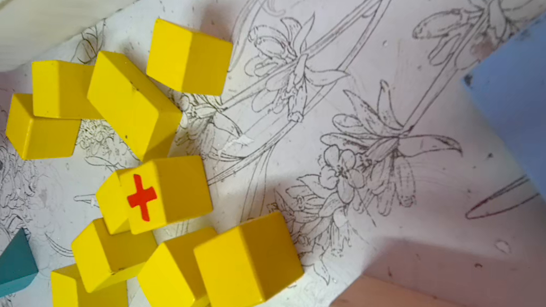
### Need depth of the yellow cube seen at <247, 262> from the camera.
Roughly 0.138 m

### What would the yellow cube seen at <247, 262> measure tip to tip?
Roughly 0.040 m

